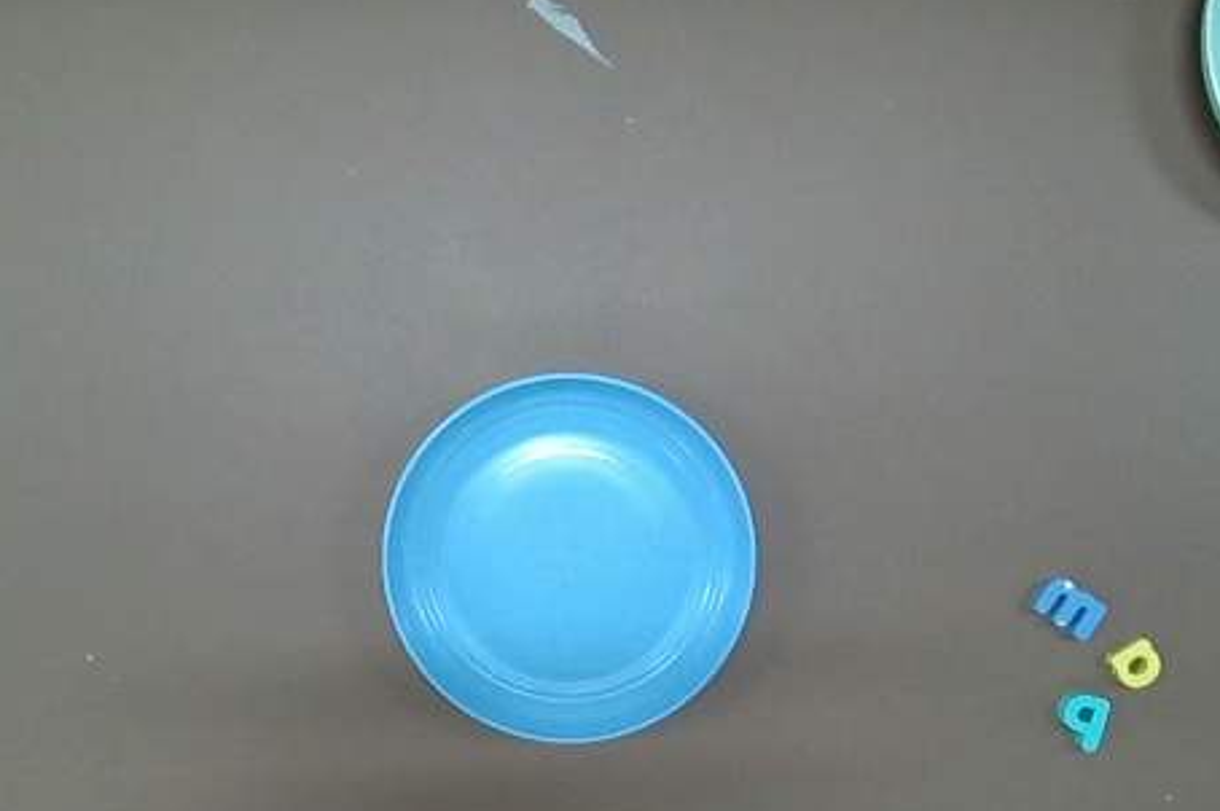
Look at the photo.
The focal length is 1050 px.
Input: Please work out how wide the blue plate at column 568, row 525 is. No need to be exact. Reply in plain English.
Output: About 196mm, judging by the image.
